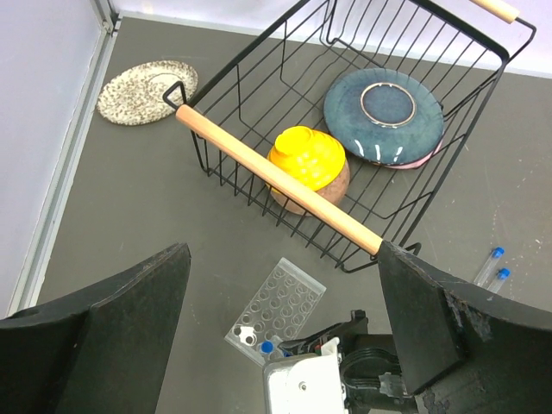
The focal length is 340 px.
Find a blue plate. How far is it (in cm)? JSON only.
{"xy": [382, 114], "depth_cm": 55.7}
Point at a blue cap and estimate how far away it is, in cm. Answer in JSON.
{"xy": [503, 273], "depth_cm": 53.7}
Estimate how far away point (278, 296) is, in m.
0.459
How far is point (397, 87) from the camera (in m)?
0.581
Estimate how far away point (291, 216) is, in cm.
52.9
